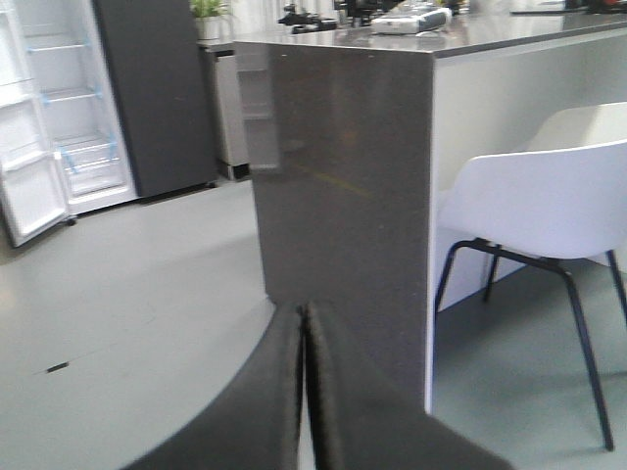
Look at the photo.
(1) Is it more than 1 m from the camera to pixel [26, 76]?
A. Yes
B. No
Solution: A. Yes
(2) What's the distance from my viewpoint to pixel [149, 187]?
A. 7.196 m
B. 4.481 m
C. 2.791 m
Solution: C. 2.791 m
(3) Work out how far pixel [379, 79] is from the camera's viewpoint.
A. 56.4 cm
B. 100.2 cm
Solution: B. 100.2 cm
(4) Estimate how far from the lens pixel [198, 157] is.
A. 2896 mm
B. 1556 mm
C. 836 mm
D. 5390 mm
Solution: A. 2896 mm
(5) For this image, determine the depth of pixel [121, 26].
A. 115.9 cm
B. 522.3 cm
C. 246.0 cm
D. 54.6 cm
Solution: C. 246.0 cm
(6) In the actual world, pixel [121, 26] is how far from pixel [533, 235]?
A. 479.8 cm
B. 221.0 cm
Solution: B. 221.0 cm
